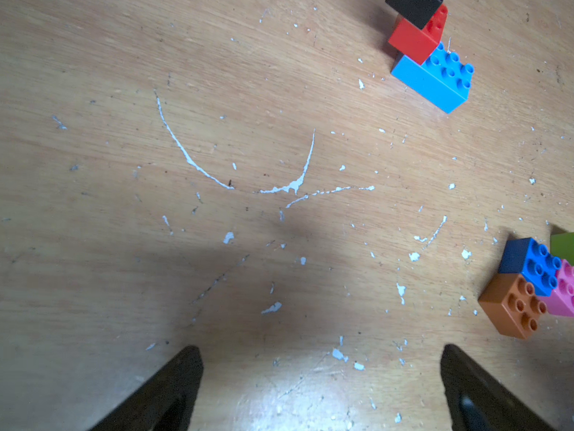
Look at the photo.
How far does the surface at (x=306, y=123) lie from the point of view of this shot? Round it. About 17 centimetres from the camera.
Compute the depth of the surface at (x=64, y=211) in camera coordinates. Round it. It's about 13 centimetres away.
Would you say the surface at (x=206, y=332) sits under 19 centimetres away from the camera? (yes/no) Yes
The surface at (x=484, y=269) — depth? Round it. It's 18 centimetres away.
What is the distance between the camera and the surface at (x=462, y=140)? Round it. Around 20 centimetres.
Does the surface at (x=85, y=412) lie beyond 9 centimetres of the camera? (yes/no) Yes
